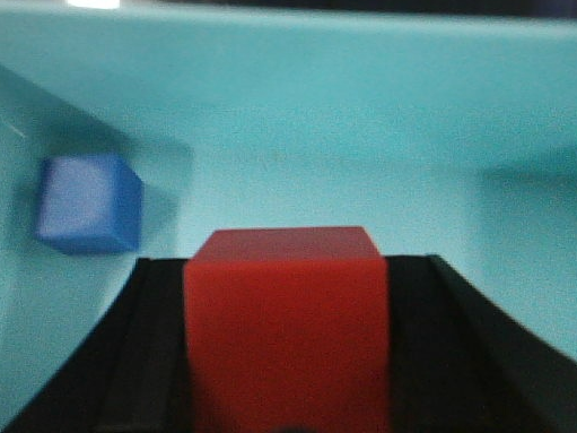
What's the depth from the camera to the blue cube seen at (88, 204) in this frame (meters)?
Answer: Relative to the camera, the blue cube seen at (88, 204) sits at a depth of 0.227 meters.
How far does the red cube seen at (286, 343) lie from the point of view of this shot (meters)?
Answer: Measured from the camera, the red cube seen at (286, 343) is 0.087 meters away.
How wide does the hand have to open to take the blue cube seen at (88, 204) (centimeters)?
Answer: Edge to edge, the blue cube seen at (88, 204) spans 4.2 centimeters.
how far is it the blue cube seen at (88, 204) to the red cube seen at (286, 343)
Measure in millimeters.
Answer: Straight-line distance, the blue cube seen at (88, 204) to the red cube seen at (286, 343): 161 millimeters.
